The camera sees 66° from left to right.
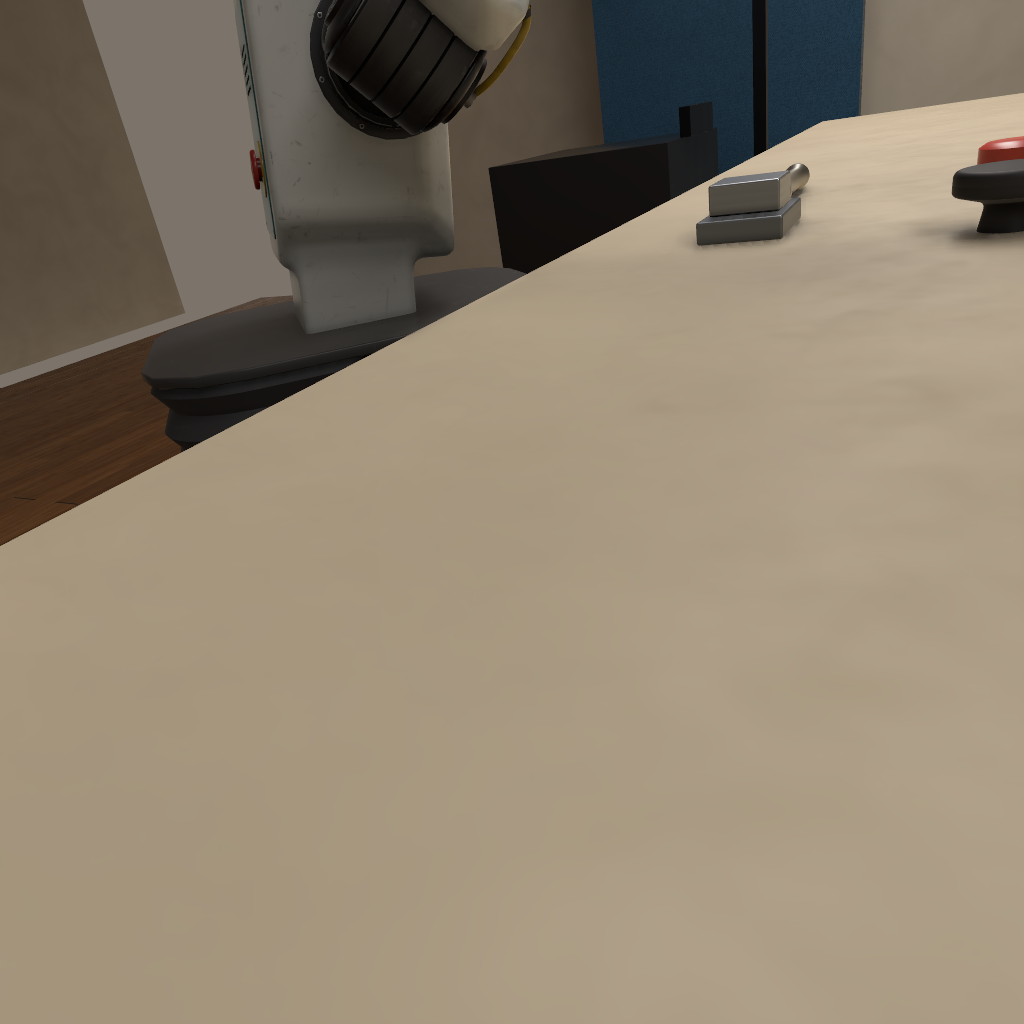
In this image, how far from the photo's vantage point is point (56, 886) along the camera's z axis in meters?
0.122

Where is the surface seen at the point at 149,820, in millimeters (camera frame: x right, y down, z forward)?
(-61, 52, 132)

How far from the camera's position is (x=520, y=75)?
479.9 centimetres

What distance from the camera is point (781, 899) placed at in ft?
0.335

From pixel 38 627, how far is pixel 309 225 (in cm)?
56.9

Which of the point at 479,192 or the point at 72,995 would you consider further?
the point at 479,192

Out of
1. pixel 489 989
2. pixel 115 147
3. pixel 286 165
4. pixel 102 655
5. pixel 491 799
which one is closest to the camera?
pixel 489 989

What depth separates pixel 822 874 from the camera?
10.4 cm

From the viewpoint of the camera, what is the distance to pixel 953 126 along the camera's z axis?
3.935 feet

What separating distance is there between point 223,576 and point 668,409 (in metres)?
0.156

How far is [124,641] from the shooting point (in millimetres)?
186

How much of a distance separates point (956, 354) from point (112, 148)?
771.3 cm

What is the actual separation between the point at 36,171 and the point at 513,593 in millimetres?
7305

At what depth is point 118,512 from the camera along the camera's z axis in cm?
26.2

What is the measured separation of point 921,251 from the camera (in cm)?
44.0

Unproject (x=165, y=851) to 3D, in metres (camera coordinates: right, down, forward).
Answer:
(-0.056, 0.054, 0.125)

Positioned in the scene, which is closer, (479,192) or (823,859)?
(823,859)

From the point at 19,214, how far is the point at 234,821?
717.8 cm

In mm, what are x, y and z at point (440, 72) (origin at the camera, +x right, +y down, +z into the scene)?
(-51, -313, 556)

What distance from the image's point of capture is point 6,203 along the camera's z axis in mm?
5778

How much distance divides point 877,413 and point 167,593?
0.213 m

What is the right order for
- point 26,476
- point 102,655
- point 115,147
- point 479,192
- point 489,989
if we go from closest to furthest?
point 489,989 → point 102,655 → point 26,476 → point 479,192 → point 115,147

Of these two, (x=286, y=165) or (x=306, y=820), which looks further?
(x=286, y=165)
